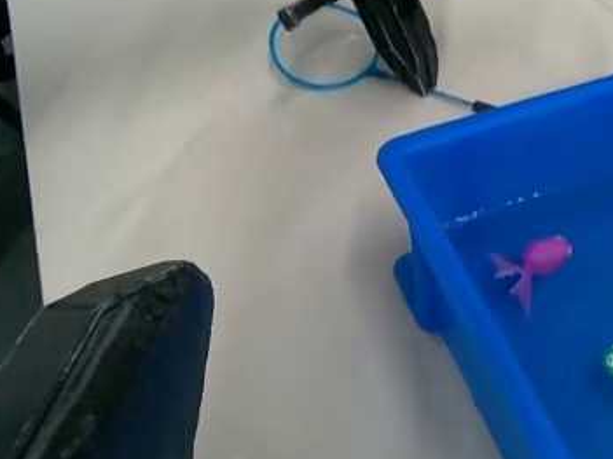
The spot at pixel 119,356 is at a depth of three inches.
In terms of distance to the camera, between the spot at pixel 240,135 and the spot at pixel 397,315 the larger belongs to the spot at pixel 240,135.
The estimated distance from the spot at pixel 575,260 to the spot at pixel 51,365 is eleven inches.
The distance from the spot at pixel 397,315 to the spot at pixel 309,82 is eight inches.
Between the spot at pixel 309,82 and the spot at pixel 406,278, the one lying at greater depth is the spot at pixel 309,82.
